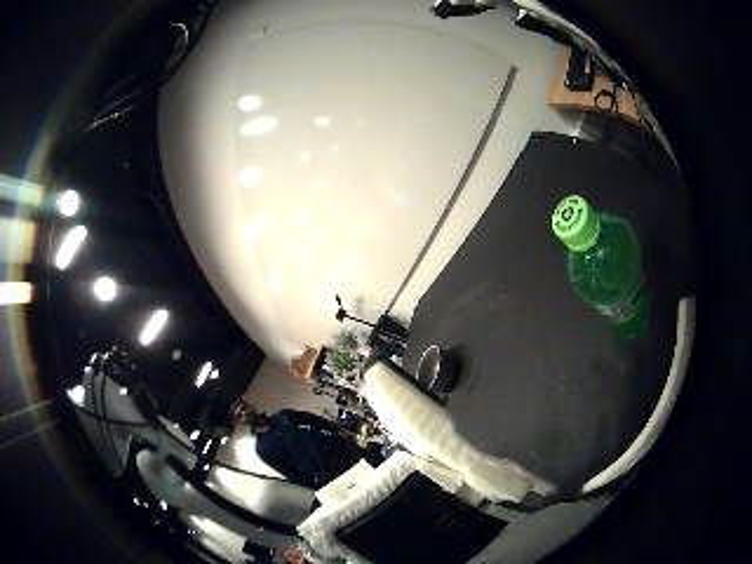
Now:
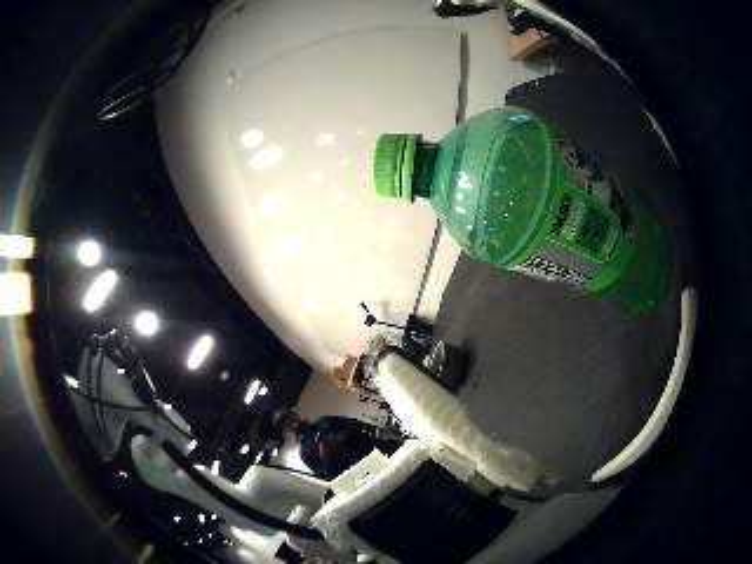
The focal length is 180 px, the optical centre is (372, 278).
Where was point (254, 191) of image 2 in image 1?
[244, 158]
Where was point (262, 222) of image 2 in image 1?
[243, 192]
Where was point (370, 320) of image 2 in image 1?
[341, 314]
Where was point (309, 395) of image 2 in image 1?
[260, 383]
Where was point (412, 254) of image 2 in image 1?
[394, 255]
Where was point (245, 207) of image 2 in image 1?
[228, 174]
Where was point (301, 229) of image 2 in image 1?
[287, 208]
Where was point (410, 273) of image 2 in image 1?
[390, 273]
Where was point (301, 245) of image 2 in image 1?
[282, 226]
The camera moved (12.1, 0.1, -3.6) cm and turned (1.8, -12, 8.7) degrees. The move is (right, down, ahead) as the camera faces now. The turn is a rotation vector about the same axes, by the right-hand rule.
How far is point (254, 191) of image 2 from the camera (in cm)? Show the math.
Same point in image 1: (244, 158)
Lens distortion: too large to triangulate
Depth ≈ 108.6 cm
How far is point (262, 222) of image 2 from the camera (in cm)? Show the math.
Same point in image 1: (243, 192)
Lens distortion: too large to triangulate
Depth ≈ 130.4 cm
